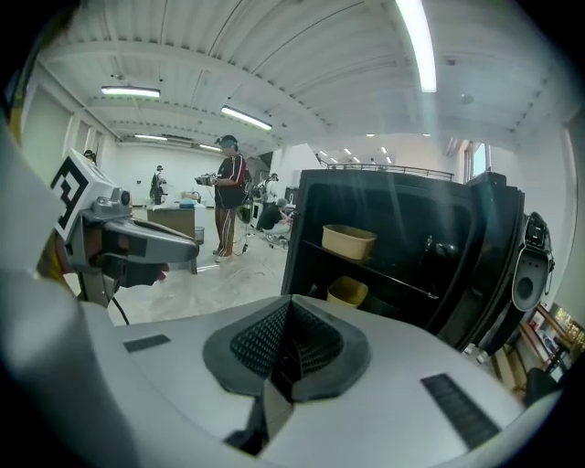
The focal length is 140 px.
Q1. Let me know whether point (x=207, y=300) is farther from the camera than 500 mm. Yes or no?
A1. Yes.

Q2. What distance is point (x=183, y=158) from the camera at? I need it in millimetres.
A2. About 3596 mm.

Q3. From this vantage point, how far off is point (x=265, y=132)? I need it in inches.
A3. Approximately 121.9 in.

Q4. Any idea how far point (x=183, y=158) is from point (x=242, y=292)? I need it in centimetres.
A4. They're about 503.6 cm apart.

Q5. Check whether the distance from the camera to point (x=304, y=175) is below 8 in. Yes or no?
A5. No.

